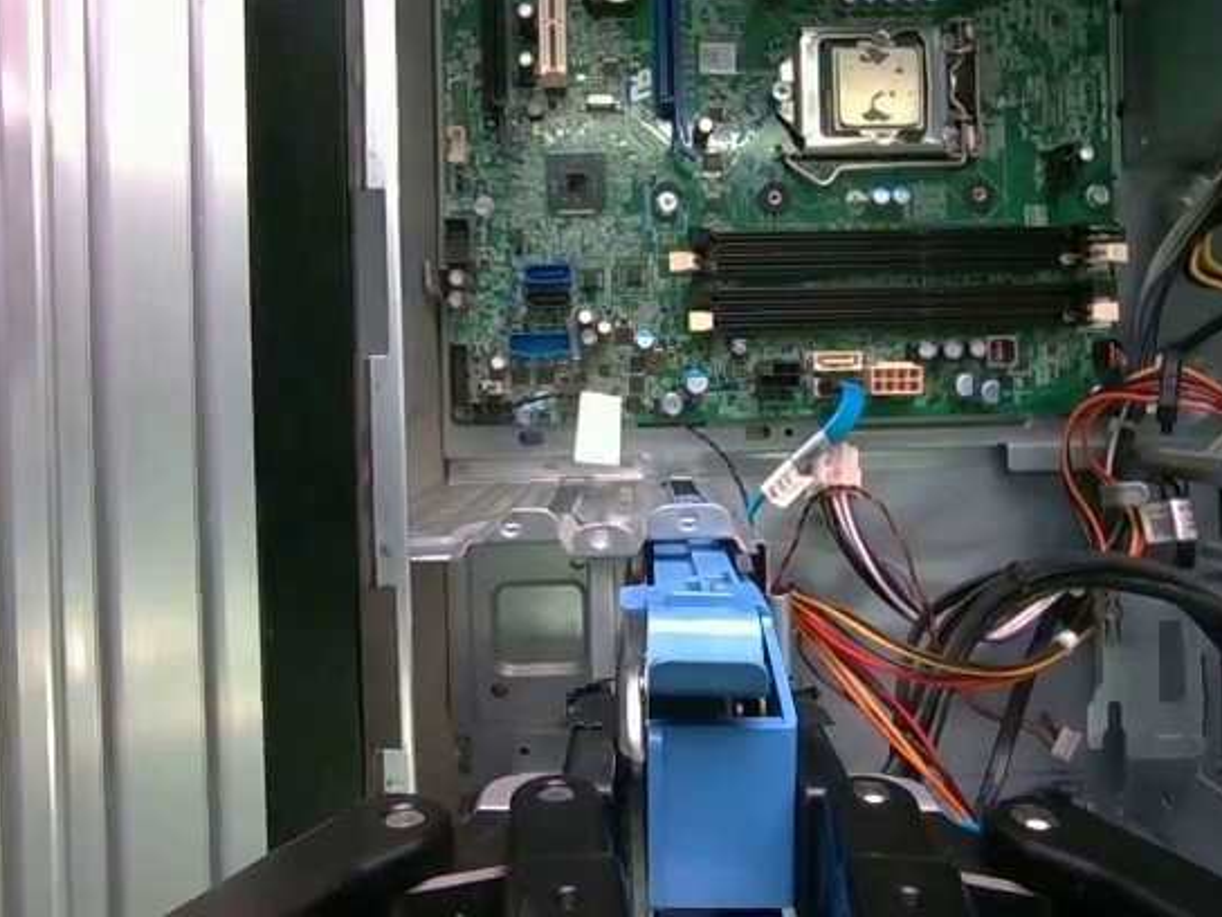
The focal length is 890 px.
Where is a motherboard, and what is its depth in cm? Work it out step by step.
Pixel: (780, 109)
Edge pixels: (443, 131), (1110, 131)
Span in the image = 1110 - 443 = 667 px
Real span ~ 24.5 cm
Distance = focal length * real span / span in the image = 890 * 24.5 / 667 = 32.7 cm
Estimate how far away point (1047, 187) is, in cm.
32.4
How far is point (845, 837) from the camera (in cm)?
10.0
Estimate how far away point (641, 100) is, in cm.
32.3
